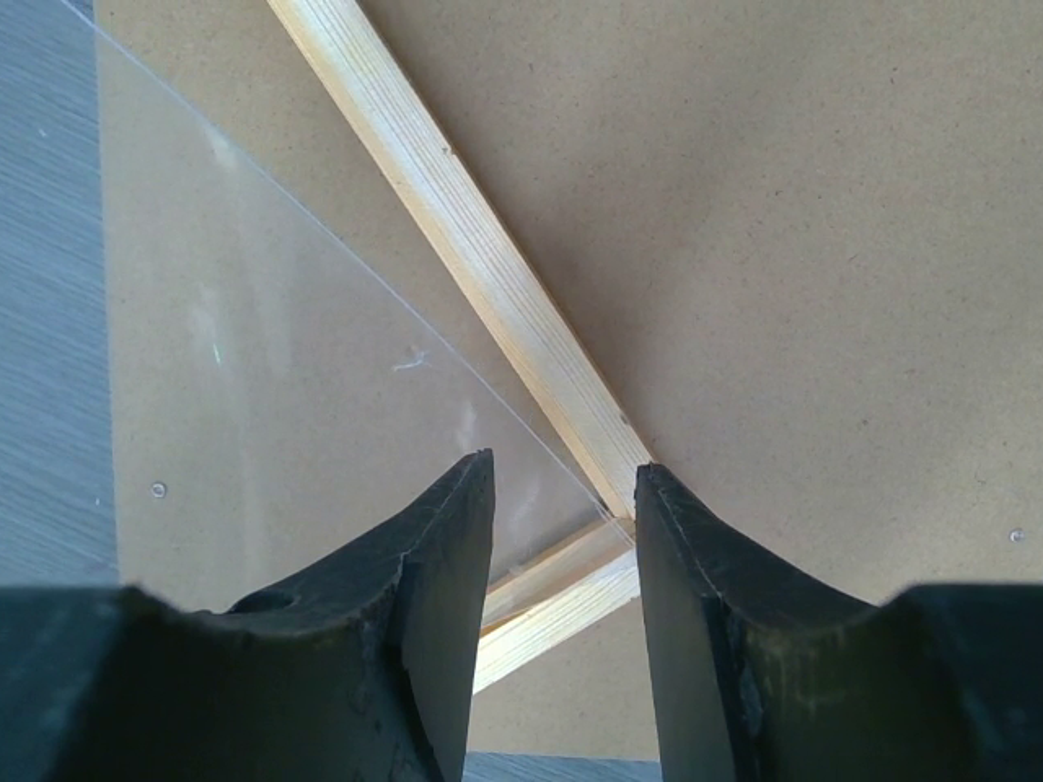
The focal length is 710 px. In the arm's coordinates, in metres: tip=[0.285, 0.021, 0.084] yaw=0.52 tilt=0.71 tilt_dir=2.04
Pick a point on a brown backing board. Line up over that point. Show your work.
Brown backing board: pixel (854, 245)
Going straight down, the gripper lands at: (554, 421)
Error right in the image ~ 0.089 m
Error up in the image ~ 0.049 m
Image right, in the arm's axes = (cos(yaw), sin(yaw)) = (cos(0.52), sin(0.52)) = (0.868, 0.497)
Image up, in the arm's axes = (-sin(yaw), cos(yaw)) = (-0.497, 0.868)
Move = error right * image right + error up * image up = 0.089 * (0.868, 0.497) + 0.049 * (-0.497, 0.868) = (0.053, 0.087) m
Target = tip + move = (0.285, 0.021) + (0.053, 0.087) = (0.338, 0.108) m
Length of the move = sqrt(0.053**2 + 0.087**2) = 0.102 m
Lined up before the move (within 0.02 m)? 0.102 >= 0.02, so no
